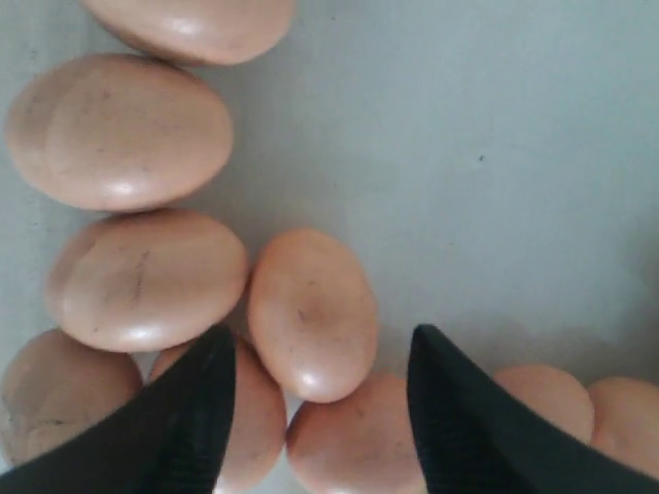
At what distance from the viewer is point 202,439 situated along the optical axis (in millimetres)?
93

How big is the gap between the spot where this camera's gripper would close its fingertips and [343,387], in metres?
0.039

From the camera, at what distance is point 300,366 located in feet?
0.489

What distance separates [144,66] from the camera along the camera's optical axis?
0.435 feet

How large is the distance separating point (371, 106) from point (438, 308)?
83 mm

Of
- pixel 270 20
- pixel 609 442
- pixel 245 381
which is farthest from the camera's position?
pixel 609 442

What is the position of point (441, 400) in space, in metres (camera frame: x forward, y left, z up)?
(0.097, -0.022, -0.033)

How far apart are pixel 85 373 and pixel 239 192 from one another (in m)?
0.073

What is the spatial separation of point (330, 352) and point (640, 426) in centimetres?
12.3

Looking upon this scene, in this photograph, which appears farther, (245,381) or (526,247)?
(526,247)

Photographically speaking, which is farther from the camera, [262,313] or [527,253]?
[527,253]

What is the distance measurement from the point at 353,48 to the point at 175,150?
0.075 meters

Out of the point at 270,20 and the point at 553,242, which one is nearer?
the point at 270,20

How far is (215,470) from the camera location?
0.340 ft

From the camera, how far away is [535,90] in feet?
0.613

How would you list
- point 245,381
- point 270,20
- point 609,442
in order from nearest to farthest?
1. point 270,20
2. point 245,381
3. point 609,442

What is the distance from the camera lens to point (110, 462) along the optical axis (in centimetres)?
6.6

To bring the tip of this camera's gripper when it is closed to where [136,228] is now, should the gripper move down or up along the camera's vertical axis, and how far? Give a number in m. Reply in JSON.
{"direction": "up", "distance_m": 0.031}

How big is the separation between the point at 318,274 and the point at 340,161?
1.92 inches

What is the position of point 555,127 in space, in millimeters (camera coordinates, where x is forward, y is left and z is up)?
(191, -85, 37)

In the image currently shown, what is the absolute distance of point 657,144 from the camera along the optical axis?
0.656 ft

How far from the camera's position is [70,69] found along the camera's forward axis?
0.413 feet

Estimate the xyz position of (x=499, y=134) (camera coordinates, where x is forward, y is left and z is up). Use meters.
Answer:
(0.189, -0.064, 0.034)

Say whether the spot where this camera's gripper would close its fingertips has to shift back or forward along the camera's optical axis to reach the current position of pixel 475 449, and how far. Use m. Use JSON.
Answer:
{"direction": "back", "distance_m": 0.041}

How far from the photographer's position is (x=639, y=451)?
0.185 meters

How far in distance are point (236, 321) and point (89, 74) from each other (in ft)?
0.278

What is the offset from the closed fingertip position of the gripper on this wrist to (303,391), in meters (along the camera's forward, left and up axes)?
(0.034, 0.007, -0.018)
